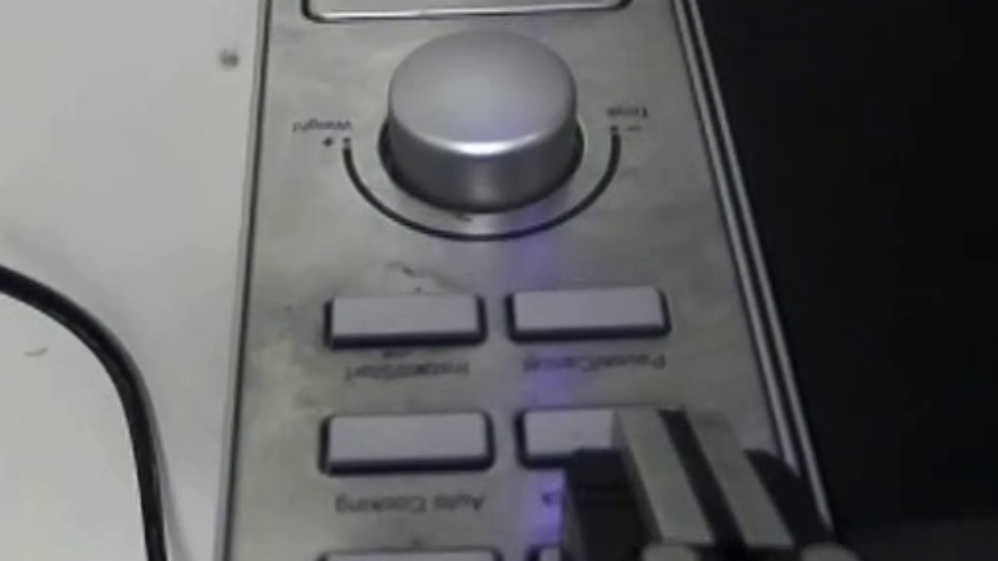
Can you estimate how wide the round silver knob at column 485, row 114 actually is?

3.0 centimeters

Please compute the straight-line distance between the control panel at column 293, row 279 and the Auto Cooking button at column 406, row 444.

3.5 centimeters

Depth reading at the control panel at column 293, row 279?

20.3 centimeters

